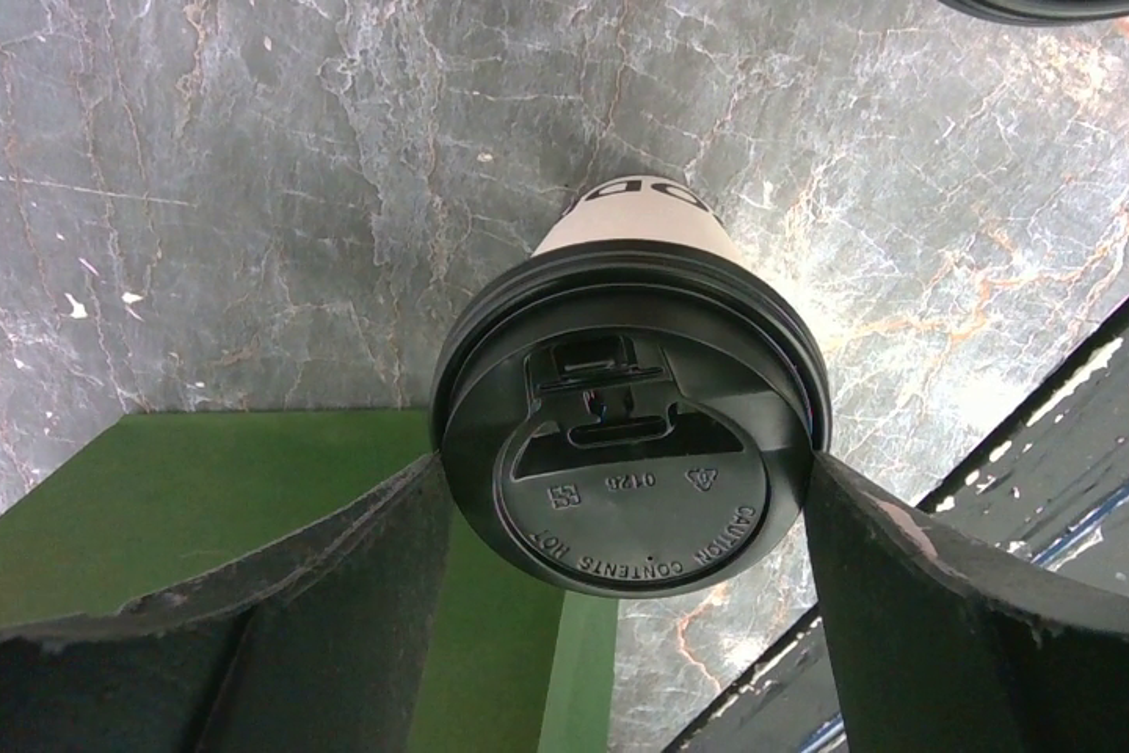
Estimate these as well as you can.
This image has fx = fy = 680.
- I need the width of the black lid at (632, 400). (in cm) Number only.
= 8.0
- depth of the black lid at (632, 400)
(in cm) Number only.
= 12.8
